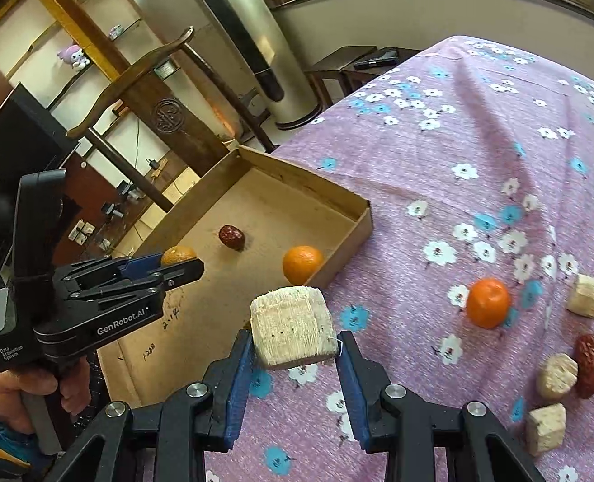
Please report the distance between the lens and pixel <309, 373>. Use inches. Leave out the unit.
7.7
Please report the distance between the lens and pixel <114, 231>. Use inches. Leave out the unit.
60.8
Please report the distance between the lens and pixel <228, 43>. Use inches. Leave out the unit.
57.3
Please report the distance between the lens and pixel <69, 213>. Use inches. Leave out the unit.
59.5
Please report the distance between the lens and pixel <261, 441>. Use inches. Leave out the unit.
6.9
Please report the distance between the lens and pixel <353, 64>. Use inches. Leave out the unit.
45.5
